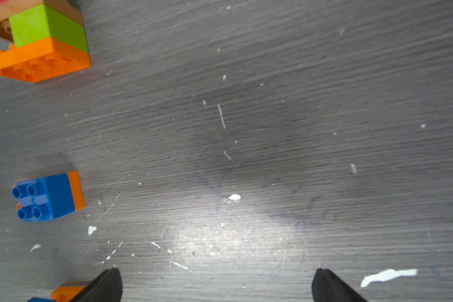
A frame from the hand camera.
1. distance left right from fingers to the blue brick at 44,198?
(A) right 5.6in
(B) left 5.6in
B
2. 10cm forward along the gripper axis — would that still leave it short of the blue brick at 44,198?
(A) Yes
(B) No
B
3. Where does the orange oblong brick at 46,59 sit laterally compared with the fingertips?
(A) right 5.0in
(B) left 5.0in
B
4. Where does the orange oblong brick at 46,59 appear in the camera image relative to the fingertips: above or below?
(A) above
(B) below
A
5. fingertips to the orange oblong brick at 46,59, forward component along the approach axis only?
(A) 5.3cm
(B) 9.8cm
B
